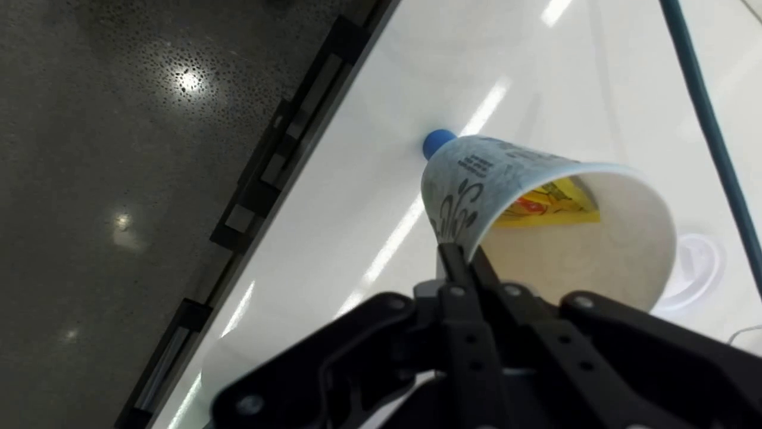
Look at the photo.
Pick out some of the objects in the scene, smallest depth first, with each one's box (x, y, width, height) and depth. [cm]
- yellow packet: [493, 178, 107, 50]; 21.0 cm
- blue ball: [423, 129, 34, 31]; 33.6 cm
- white plastic lid: [654, 234, 70, 77]; 43.5 cm

